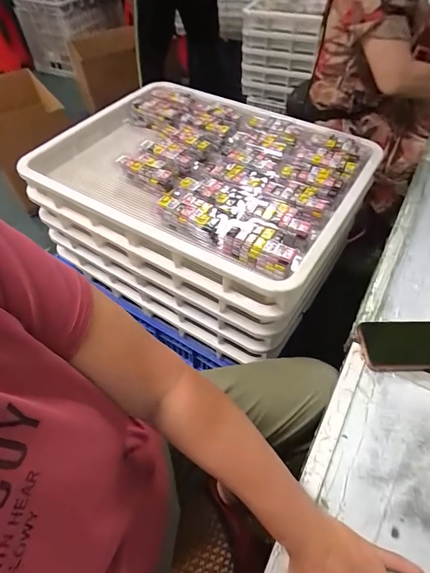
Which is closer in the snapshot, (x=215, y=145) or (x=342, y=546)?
(x=342, y=546)

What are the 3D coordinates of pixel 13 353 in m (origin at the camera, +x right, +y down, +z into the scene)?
(-0.124, 0.042, 0.221)

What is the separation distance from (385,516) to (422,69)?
2.930 ft

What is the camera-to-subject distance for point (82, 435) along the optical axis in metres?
0.255

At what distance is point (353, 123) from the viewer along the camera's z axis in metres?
0.953

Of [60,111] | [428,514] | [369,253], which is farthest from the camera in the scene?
[60,111]

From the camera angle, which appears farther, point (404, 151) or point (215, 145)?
point (404, 151)

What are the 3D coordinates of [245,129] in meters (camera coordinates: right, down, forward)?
(0.069, -0.355, 0.807)

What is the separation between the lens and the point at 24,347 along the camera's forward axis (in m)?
0.226

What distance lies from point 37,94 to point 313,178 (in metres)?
1.596

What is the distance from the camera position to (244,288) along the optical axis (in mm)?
586

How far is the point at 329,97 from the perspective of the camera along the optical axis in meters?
0.947

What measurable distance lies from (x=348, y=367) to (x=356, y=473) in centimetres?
14.3

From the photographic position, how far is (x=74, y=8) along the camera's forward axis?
6.909 feet

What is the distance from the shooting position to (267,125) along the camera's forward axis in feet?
2.595

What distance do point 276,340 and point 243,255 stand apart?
17.2cm

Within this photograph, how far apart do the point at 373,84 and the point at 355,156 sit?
0.278m

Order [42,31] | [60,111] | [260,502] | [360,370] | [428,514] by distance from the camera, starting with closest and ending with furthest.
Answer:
[260,502]
[428,514]
[360,370]
[60,111]
[42,31]

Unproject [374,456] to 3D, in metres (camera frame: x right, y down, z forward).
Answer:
(0.204, 0.218, 0.458)

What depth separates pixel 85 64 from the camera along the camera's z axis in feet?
5.927

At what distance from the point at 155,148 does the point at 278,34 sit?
745 millimetres

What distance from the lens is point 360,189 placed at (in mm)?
675

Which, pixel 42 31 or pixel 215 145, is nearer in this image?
pixel 215 145
